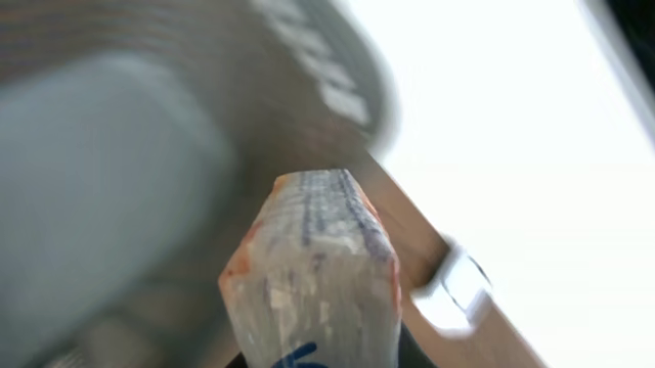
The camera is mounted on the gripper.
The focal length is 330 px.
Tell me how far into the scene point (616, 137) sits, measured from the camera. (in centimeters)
41.9
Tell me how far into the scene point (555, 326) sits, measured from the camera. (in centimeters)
67.1
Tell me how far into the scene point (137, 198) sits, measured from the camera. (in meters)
0.363
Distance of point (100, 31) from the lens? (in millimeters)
384
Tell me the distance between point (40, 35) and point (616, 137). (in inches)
26.8
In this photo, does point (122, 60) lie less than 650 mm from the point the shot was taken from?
yep
